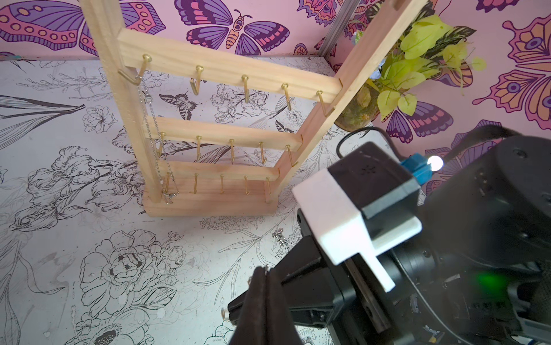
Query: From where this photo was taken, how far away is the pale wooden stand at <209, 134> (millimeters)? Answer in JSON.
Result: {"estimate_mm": 235}
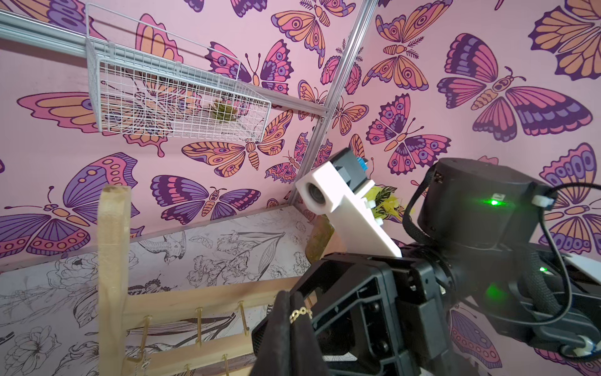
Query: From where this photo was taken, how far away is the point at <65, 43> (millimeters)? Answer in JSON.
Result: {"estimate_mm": 320}
